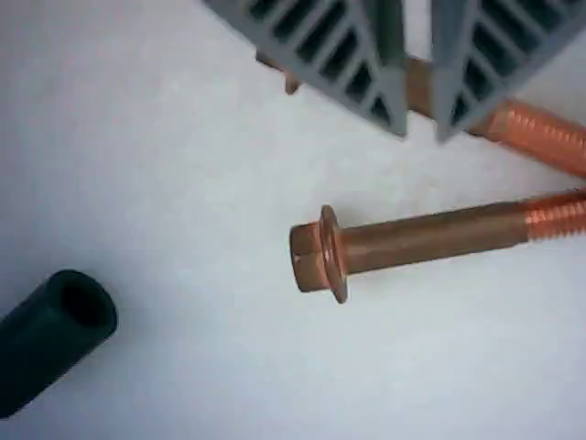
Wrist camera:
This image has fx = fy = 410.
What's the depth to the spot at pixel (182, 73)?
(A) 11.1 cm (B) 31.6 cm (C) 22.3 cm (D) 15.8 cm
(C) 22.3 cm

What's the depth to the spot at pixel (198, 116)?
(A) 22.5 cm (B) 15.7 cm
(A) 22.5 cm

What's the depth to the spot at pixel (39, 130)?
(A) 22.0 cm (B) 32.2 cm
(A) 22.0 cm

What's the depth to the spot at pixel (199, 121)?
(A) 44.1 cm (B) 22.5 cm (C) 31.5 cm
(B) 22.5 cm

